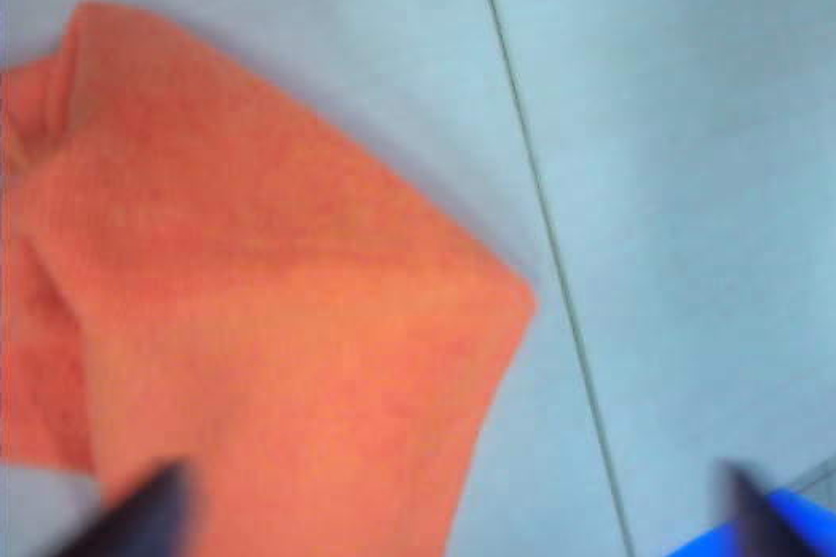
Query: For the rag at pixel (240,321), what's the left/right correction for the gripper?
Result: 0.082 m left.
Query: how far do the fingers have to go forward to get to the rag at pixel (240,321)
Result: 0.116 m.
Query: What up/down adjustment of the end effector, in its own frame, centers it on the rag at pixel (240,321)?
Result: 0.074 m down.
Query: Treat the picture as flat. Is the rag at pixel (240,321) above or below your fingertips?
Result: Above.
